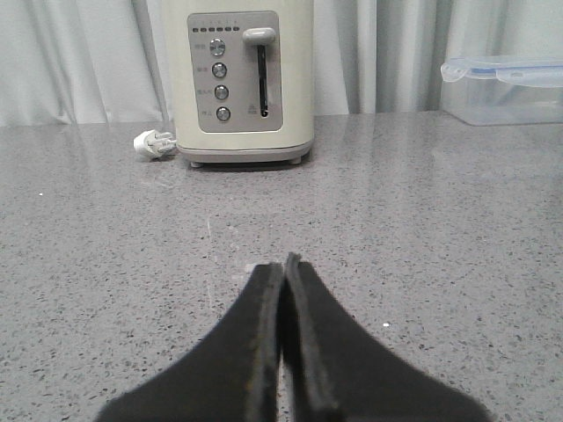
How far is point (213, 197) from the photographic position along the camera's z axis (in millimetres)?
394

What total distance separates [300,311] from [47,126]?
70.1cm

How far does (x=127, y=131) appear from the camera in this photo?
0.63 m

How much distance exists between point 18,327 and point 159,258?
90 mm

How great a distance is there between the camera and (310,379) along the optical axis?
0.07m

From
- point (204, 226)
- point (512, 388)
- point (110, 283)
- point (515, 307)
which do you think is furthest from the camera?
point (204, 226)

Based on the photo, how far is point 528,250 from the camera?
0.29m

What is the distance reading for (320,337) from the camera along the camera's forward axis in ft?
0.26

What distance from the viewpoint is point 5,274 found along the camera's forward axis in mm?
287

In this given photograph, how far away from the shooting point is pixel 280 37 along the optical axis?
0.40m

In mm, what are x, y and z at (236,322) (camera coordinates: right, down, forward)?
(-9, 26, 86)

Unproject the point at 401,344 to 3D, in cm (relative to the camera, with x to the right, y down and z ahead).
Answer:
(5.9, 7.6, 21.5)

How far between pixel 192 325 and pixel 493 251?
20.2 centimetres

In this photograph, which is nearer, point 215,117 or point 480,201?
point 480,201

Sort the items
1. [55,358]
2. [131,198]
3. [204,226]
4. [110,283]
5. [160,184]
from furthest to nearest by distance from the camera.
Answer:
[160,184] → [131,198] → [204,226] → [110,283] → [55,358]

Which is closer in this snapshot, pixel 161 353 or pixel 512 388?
pixel 512 388

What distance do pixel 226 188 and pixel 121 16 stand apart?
37.1 cm

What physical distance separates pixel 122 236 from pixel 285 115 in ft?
0.63

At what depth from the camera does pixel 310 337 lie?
0.08m

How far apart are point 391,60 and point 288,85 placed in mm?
323

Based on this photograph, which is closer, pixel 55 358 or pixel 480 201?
pixel 55 358

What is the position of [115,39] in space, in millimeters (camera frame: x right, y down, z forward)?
(-243, -223, 635)

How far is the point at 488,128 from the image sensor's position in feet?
1.87
